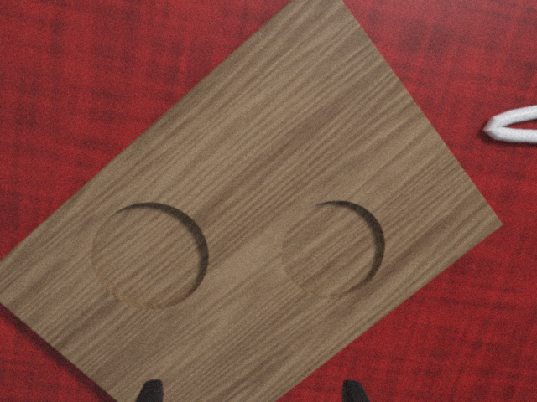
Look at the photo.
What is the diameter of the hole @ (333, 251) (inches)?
1.8
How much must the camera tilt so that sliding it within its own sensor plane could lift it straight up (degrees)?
72
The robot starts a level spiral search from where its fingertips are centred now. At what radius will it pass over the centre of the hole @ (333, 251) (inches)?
1.8
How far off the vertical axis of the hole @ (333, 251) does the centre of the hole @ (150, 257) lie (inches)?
3.0
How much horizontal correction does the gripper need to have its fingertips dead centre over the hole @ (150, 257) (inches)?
1.2
